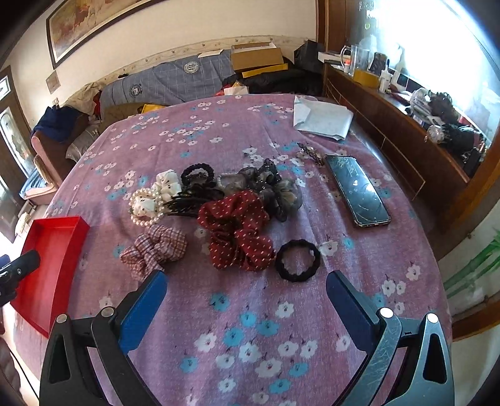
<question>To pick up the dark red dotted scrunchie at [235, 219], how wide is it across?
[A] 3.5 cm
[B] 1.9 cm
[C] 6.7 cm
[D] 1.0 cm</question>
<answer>[C]</answer>
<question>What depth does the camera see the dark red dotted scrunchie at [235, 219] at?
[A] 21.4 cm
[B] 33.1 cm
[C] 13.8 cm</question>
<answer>[A]</answer>
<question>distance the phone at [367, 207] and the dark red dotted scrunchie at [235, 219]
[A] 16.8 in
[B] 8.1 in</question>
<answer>[B]</answer>
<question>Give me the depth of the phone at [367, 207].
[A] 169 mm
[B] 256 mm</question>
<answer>[B]</answer>
